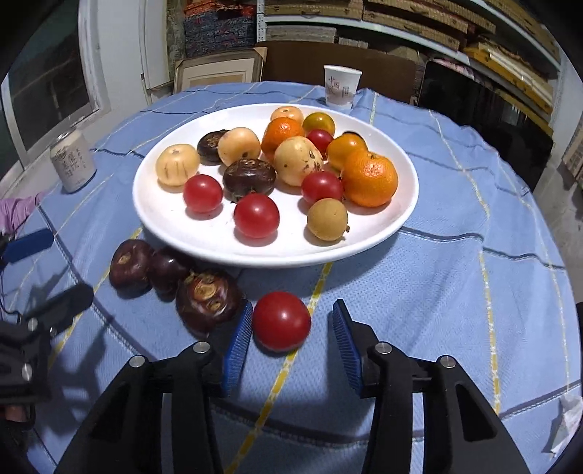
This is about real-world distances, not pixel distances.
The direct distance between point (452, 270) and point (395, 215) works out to 67 mm.
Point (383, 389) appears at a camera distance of 57 mm.
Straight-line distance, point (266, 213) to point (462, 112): 1265 mm.
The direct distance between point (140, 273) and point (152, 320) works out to 31 mm.
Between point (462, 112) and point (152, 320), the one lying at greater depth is point (462, 112).
